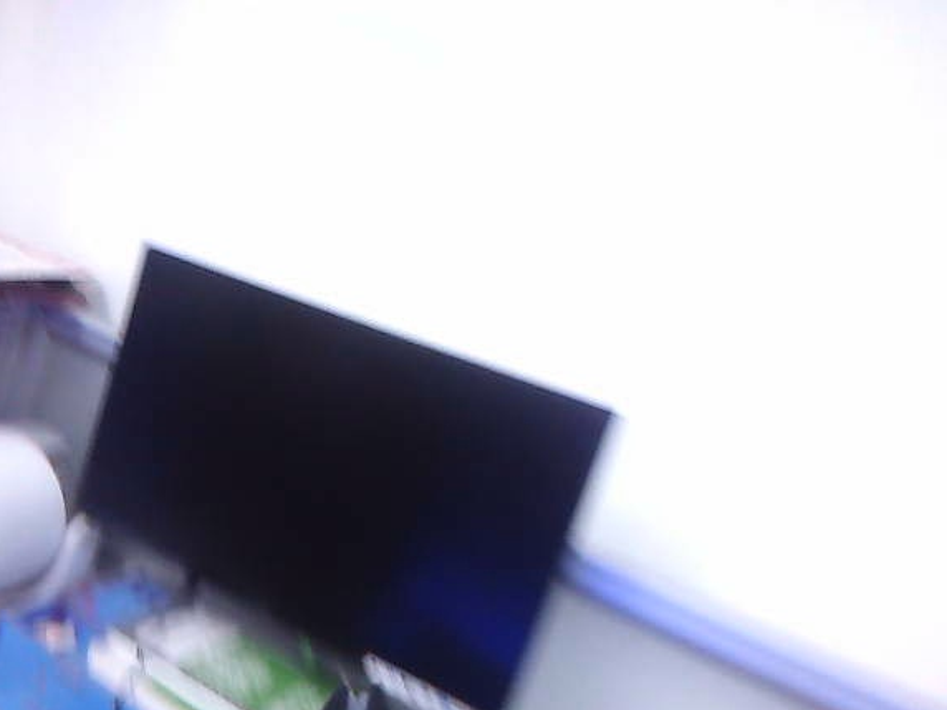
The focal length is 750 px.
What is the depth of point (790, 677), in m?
0.65
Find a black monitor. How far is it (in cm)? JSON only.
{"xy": [336, 498], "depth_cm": 69.7}
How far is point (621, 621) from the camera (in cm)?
72.4
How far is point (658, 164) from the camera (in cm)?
68.4
